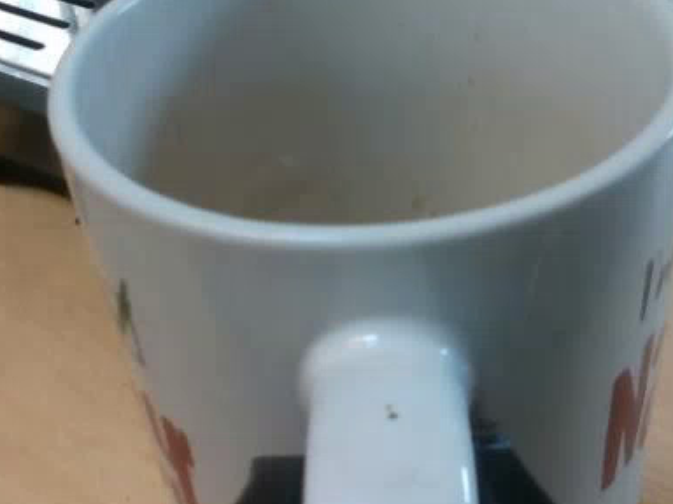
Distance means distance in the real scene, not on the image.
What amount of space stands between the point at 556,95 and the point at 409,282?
67 millimetres

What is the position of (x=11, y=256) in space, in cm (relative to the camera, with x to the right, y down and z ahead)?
(-13.0, 0.2, 43.4)

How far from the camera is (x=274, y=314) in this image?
115 mm

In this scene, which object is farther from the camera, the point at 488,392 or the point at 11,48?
the point at 11,48

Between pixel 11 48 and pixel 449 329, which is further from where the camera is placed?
pixel 11 48

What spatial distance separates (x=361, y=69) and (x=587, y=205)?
0.067 m

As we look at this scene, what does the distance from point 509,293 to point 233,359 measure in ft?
0.105

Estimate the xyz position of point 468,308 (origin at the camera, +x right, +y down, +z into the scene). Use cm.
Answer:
(1.4, 0.6, 11.4)

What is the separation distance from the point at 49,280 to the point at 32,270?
10 millimetres

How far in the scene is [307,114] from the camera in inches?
6.96

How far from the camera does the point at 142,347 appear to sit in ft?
0.435

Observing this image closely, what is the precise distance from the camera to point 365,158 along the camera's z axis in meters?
0.181

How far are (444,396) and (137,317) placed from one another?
4.1 cm

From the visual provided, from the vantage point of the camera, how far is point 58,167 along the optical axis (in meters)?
0.421

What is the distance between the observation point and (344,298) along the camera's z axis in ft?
0.368

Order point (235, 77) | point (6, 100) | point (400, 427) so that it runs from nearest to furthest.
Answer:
point (400, 427)
point (235, 77)
point (6, 100)

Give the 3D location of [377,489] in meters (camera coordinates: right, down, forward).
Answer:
(0.004, 0.021, 0.095)

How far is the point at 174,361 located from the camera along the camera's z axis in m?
0.128

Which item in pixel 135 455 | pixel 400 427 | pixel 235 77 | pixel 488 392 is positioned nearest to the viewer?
pixel 400 427

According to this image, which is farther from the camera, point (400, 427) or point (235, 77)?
point (235, 77)

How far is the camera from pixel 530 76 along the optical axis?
0.552 feet

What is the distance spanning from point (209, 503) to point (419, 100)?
0.075 m

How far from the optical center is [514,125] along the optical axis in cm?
17.2
